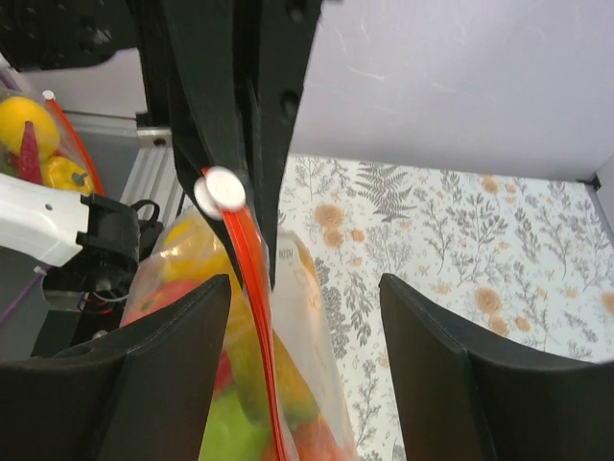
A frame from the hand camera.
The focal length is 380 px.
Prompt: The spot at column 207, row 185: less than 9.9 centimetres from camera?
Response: No

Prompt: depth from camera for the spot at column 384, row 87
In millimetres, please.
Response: 578

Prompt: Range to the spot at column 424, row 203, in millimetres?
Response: 627

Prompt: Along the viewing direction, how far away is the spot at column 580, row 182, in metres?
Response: 0.706

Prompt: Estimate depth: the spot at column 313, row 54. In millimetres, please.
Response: 535

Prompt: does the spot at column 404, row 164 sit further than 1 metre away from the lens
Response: No

